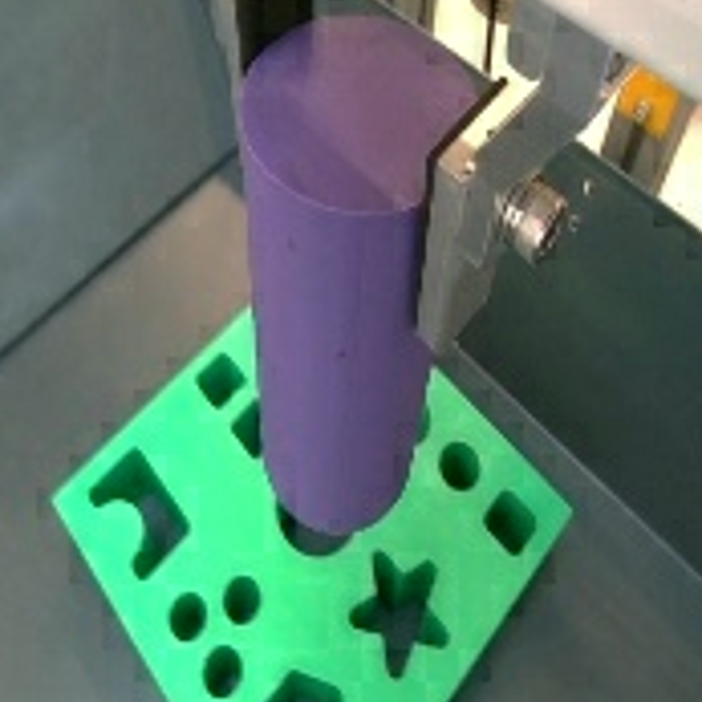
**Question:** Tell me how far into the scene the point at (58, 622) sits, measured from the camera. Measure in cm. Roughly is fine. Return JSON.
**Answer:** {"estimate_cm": 40}

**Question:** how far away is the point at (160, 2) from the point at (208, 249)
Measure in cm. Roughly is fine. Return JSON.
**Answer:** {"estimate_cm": 18}

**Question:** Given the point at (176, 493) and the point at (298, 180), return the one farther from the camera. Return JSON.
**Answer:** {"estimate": "point at (176, 493)"}

